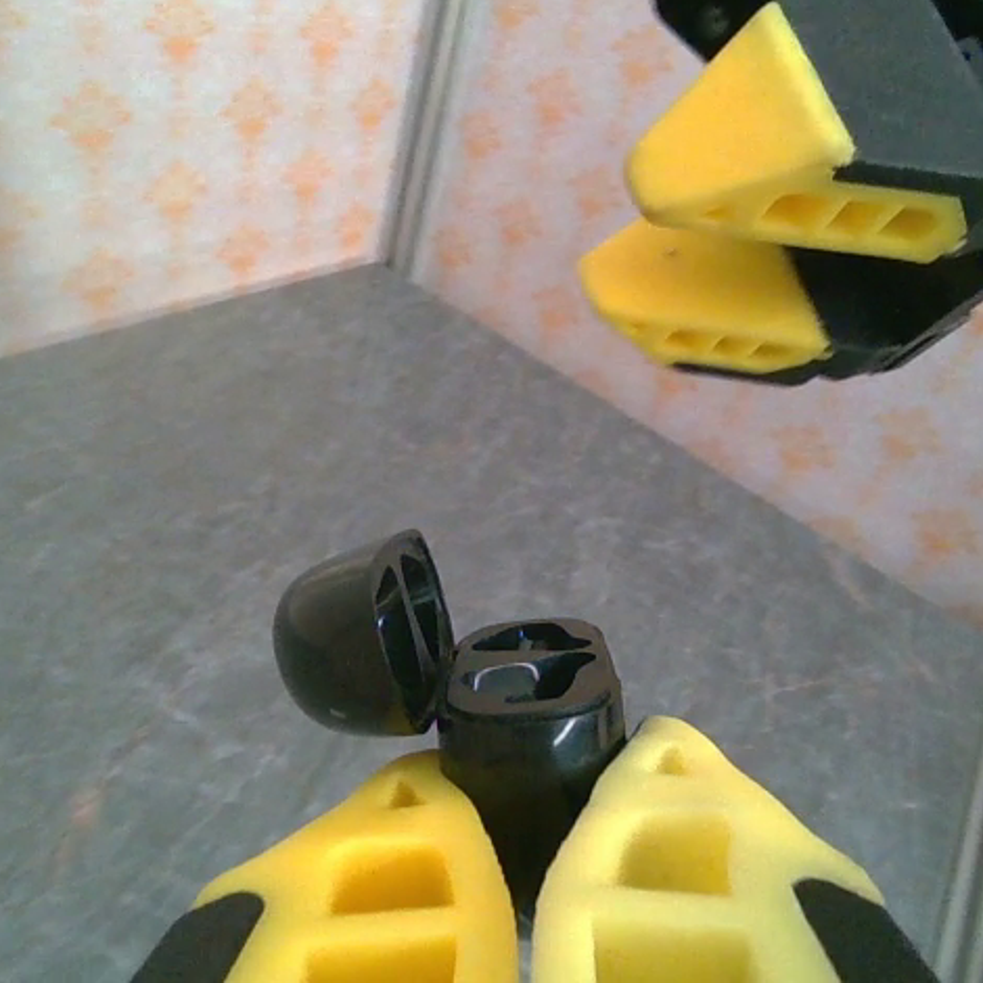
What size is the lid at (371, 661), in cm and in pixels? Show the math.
Real span ≈ 2.1 cm
Edge pixels: (336, 557), (396, 735)
Span in pixels = √((396 - 336)² + (735 - 557)²) = 188 px
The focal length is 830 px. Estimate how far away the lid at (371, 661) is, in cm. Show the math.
Distance = focal length · real span / span in pixels = 830 · 2.1 / 188 = 9.3 cm
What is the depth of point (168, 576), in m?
0.49
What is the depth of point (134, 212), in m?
0.64
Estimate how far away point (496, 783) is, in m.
0.08
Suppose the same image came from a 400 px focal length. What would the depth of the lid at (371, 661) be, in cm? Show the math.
Distance = focal length · real span / span in pixels = 400 · 2.1 / 188 = 4.5 cm
